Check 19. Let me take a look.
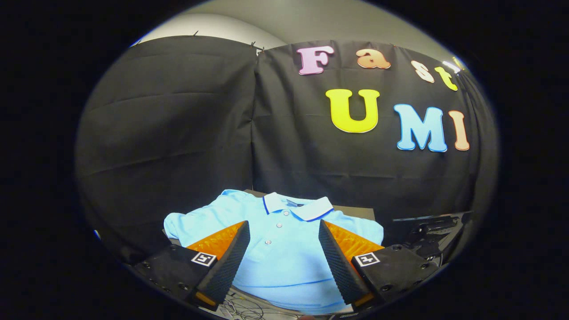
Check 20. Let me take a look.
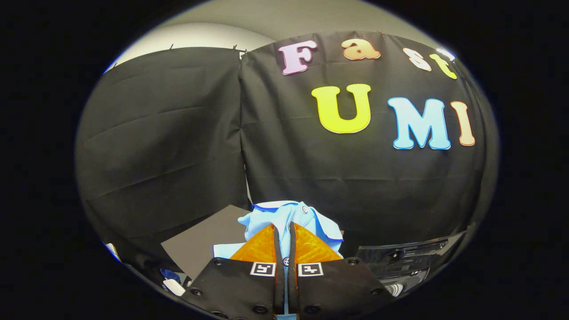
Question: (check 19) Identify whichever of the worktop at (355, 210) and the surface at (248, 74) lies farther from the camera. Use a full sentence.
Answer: Between the surface at (248, 74) and the worktop at (355, 210), the one that lies farther from the camera is the surface at (248, 74).

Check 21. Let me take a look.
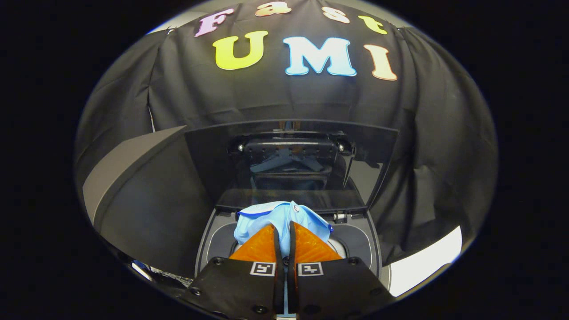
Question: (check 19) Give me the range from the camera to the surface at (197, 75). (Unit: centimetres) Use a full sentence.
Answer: In camera coordinates, the surface at (197, 75) has a depth of 52.5cm.

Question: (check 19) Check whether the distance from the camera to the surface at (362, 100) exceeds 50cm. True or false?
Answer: true

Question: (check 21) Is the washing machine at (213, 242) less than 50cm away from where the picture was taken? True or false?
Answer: true

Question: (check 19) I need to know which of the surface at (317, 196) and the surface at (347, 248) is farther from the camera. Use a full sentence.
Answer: Out of the surface at (317, 196) and the surface at (347, 248), the one further from the camera is the surface at (317, 196).

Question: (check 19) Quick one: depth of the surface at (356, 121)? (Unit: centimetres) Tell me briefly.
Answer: The camera is separated from the surface at (356, 121) by 74.3cm.

